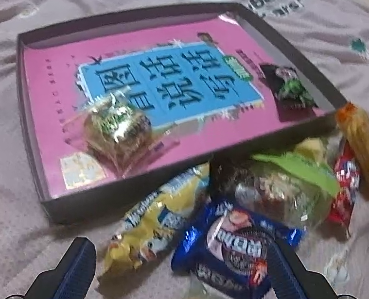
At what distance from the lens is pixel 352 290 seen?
0.189 m

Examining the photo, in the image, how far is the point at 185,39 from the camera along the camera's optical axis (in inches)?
14.17

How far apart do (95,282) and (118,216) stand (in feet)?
0.171

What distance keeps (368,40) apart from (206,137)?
37.3 centimetres

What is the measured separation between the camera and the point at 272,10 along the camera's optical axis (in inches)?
16.99

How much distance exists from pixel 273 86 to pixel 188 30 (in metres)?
0.143

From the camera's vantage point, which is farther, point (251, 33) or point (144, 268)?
point (251, 33)

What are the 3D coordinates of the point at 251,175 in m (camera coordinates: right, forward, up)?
(0.049, 0.214, -0.019)

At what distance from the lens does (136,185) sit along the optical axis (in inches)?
7.92

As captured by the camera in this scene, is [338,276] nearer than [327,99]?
Yes

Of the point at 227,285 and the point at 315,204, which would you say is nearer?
the point at 227,285

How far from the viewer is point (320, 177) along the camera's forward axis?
21.5cm

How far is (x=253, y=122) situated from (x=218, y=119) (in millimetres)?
36

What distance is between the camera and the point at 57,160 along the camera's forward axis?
22.6cm

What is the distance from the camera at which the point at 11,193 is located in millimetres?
201

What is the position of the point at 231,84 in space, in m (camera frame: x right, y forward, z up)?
(0.050, 0.314, 0.070)

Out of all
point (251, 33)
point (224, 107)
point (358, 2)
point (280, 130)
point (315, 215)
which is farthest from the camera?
point (358, 2)

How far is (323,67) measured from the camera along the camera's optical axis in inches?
14.29

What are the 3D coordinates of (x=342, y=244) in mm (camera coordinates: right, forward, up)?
(131, 215, -77)

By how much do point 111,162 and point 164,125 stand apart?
60 millimetres

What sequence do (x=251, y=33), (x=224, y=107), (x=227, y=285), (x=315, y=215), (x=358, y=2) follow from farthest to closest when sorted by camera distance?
(x=358, y=2)
(x=251, y=33)
(x=224, y=107)
(x=315, y=215)
(x=227, y=285)

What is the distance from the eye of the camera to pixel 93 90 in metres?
0.283

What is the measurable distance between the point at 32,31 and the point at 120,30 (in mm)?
109
